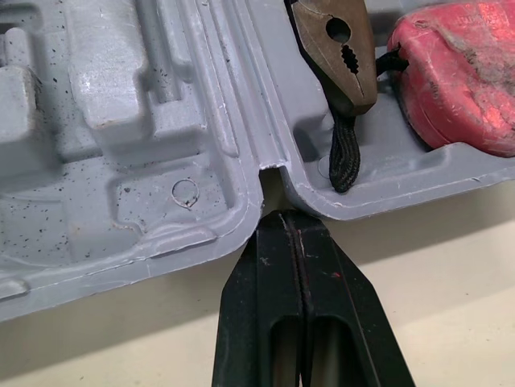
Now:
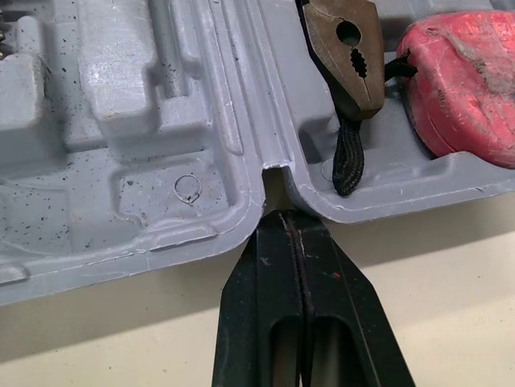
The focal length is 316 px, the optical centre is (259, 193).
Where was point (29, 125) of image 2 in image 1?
moved
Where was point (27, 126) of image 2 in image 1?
moved
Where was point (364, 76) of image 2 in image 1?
moved
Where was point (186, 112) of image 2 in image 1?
moved
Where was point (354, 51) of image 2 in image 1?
moved
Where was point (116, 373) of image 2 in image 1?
out of view
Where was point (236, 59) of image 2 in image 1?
moved
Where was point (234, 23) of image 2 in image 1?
moved
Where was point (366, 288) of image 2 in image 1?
on the gripper
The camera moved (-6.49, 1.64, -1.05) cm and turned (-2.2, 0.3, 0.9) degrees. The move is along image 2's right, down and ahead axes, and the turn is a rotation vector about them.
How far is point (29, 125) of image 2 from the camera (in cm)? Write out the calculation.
Same point in image 1: it moved, so can't triangulate
Depth ≈ 8.1 cm
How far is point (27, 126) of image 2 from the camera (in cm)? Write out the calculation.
Same point in image 1: it moved, so can't triangulate
Depth ≈ 8.1 cm
